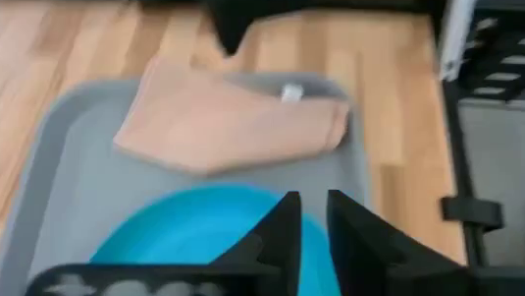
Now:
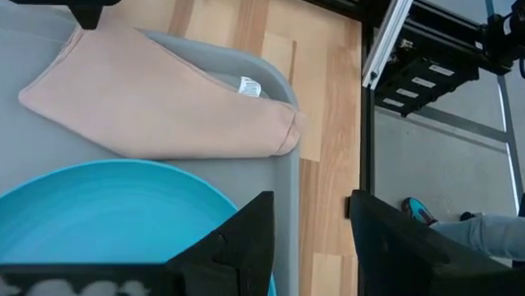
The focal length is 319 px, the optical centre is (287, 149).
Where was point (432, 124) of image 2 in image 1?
out of view
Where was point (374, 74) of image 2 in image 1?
[451, 64]
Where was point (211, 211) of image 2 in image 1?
hidden
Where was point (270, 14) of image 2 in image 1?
[330, 34]
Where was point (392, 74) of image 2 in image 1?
[479, 60]
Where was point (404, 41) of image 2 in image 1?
[487, 21]
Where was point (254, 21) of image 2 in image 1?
[315, 44]
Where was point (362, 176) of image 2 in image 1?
[456, 175]
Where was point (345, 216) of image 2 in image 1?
[444, 221]
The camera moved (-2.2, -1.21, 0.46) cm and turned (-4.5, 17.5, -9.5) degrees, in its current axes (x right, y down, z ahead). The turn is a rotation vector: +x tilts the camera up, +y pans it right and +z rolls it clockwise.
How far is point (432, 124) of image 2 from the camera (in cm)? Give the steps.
Match in image 1: out of view, so can't triangulate
Depth by eye ≈ 164.5 cm
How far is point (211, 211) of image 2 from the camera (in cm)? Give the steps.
Match in image 1: hidden, so can't triangulate
Depth by eye ≈ 29.7 cm
